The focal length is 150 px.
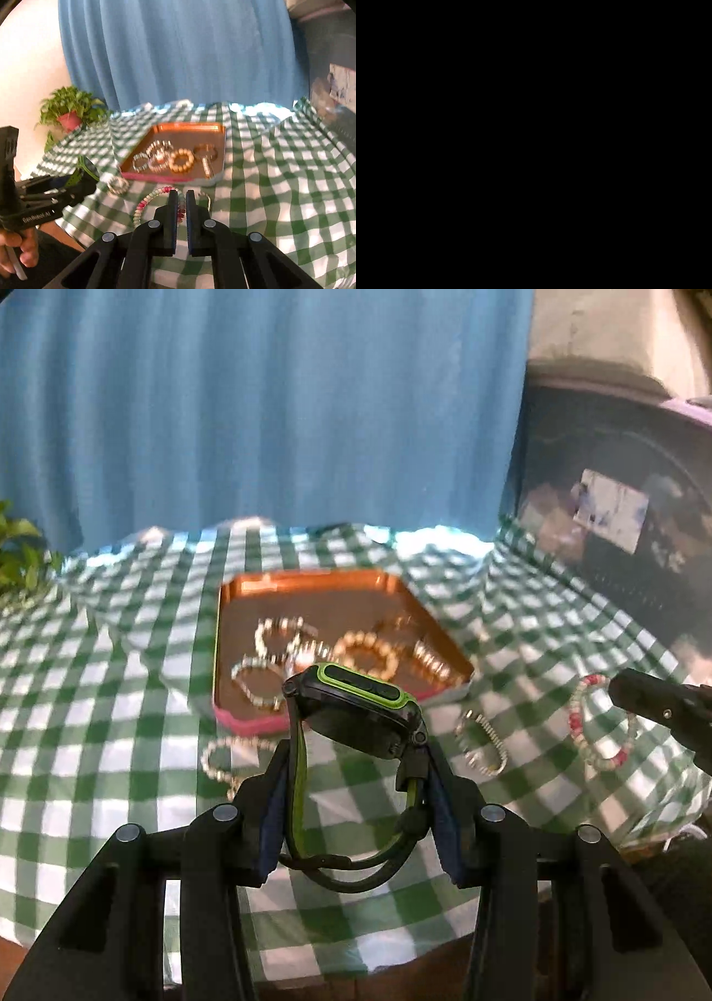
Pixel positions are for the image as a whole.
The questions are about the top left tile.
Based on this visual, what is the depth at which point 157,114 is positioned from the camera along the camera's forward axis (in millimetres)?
677

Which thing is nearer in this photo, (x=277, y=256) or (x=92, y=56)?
(x=277, y=256)

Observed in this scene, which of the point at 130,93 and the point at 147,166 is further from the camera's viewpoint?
the point at 130,93

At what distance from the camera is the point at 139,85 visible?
72.4 centimetres

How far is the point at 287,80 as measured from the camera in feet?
1.352

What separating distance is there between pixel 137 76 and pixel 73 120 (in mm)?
422

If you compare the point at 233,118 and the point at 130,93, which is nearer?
the point at 233,118

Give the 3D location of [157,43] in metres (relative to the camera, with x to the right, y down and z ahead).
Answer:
(-0.093, -0.455, 0.554)

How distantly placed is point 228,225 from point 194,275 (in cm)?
9.4

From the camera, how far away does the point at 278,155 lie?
30.2 cm

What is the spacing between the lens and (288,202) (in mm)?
182

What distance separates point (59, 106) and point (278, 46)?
1047mm

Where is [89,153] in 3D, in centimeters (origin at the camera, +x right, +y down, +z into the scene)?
(-33.4, 2.6, 49.2)

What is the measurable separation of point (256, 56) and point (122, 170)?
57.9 centimetres

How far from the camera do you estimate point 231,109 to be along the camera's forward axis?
0.562m

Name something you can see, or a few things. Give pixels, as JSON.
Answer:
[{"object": "pink-white bead bracelet", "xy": [144, 205]}]

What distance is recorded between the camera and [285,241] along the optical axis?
0.464 feet

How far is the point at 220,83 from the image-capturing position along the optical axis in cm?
54.1
